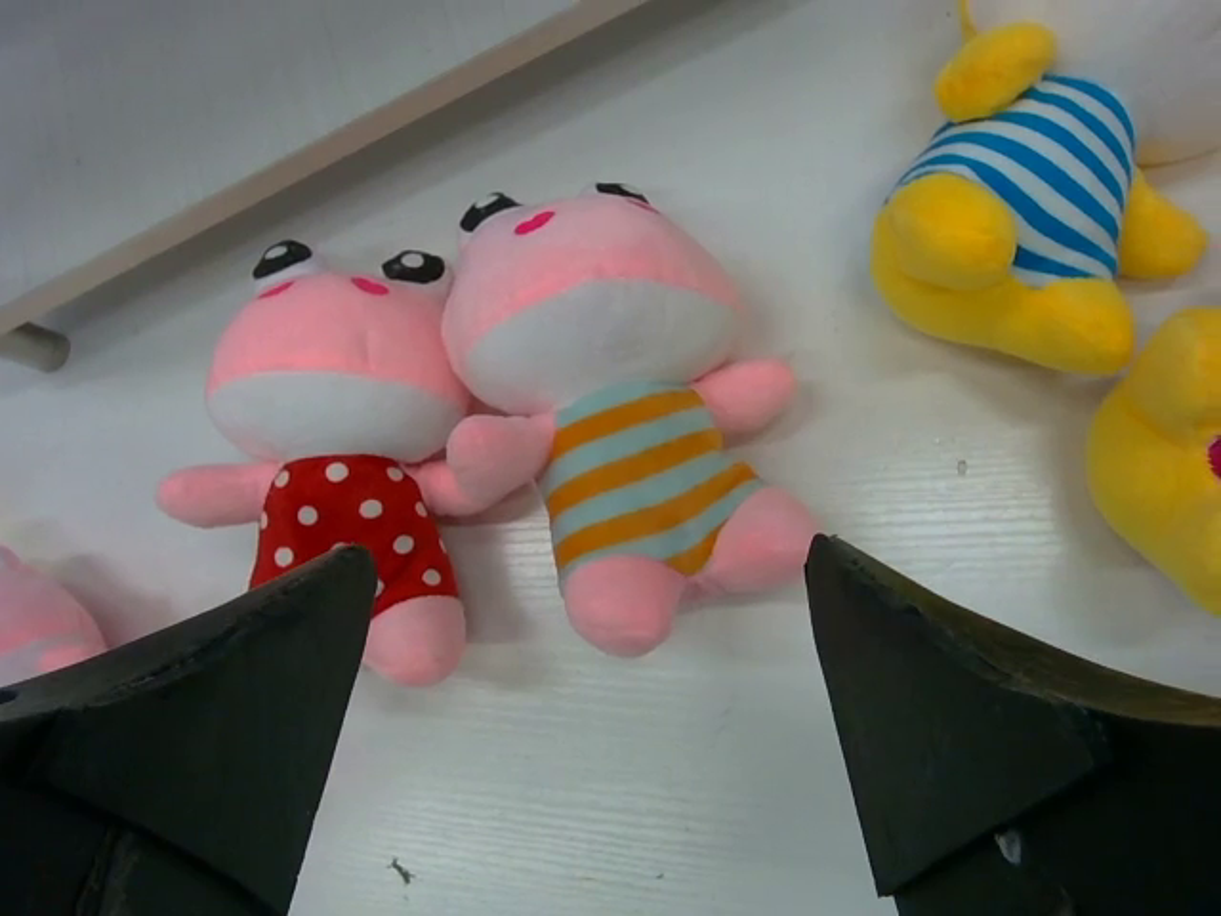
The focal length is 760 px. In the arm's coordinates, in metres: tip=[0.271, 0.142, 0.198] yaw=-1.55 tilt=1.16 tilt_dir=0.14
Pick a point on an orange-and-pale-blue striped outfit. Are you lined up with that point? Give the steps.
Orange-and-pale-blue striped outfit: pixel (641, 481)
Spot straight below the gripper: (720, 616)
Error right in the image: about -0.015 m
Error up in the image: about 0.042 m
Image right, in the arm's axes = (cos(yaw), sin(yaw)) = (cos(-1.55), sin(-1.55)) = (0.021, -1.000)
Image up, in the arm's axes = (-sin(yaw), cos(yaw)) = (1.000, 0.021)
Move = error right * image right + error up * image up = -0.015 * (0.021, -1.000) + 0.042 * (1.000, 0.021) = (0.042, 0.016) m
Target = tip + move = (0.271, 0.142) + (0.042, 0.016) = (0.313, 0.158) m
Length of the move = sqrt(0.042^2 + 0.016^2) = 0.045 m
Lined up (within 0.02 m)? 0.045 >= 0.02, so no
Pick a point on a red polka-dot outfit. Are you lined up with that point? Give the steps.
Red polka-dot outfit: pixel (329, 500)
Spot straight below the gripper: (720, 616)
Error right in the image: about -0.137 m
Error up in the image: about 0.044 m
Image right, in the arm's axes = (cos(yaw), sin(yaw)) = (cos(-1.55), sin(-1.55)) = (0.021, -1.000)
Image up, in the arm's axes = (-sin(yaw), cos(yaw)) = (1.000, 0.021)
Move = error right * image right + error up * image up = -0.137 * (0.021, -1.000) + 0.044 * (1.000, 0.021) = (0.041, 0.138) m
Target = tip + move = (0.271, 0.142) + (0.041, 0.138) = (0.312, 0.280) m
Length of the move = sqrt(0.041^2 + 0.138^2) = 0.144 m
Lined up (within 0.02 m)? 0.144 >= 0.02, so no
